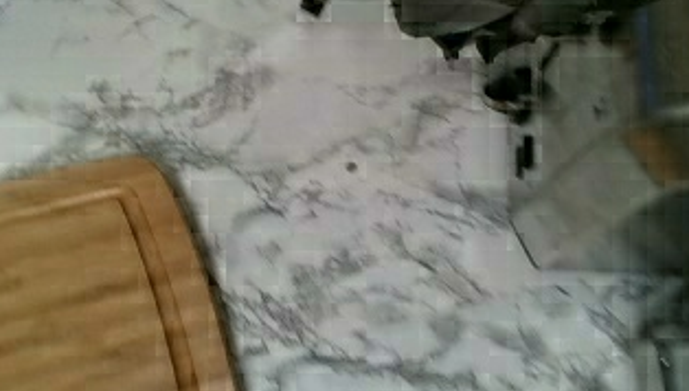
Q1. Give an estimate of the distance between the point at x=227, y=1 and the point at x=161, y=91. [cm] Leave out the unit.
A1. 6.7

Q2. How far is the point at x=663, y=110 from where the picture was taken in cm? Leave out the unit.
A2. 20.5

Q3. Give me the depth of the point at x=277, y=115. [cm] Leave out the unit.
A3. 38.3

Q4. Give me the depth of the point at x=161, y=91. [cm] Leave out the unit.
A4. 38.6

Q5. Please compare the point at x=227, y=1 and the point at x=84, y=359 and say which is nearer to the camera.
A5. point at x=84, y=359

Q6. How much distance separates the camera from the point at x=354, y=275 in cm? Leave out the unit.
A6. 36.1

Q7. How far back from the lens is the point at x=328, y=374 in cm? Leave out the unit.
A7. 34.8

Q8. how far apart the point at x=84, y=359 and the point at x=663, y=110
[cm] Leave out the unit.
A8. 27.6

